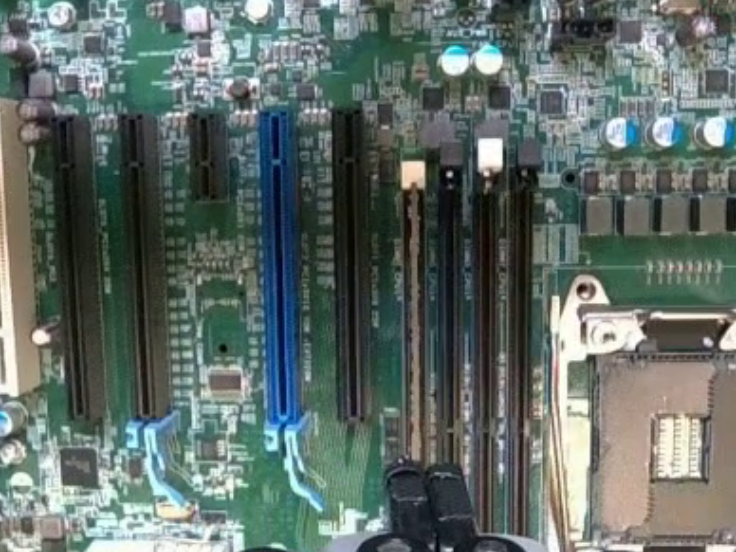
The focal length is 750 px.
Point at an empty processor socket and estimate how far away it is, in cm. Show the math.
Pixel: (680, 425)
Endpoints: (677, 544), (682, 358)
Apparent size = √((682 − 677)² + (544 − 358)²) = 186 px
Physical size ≈ 5.6 cm
Distance from the camera = focal length × physical size / apparent size = 750 × 5.6 / 186 = 22.6 cm
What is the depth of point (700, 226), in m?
0.206
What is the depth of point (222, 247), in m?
0.222
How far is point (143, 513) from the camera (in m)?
0.233
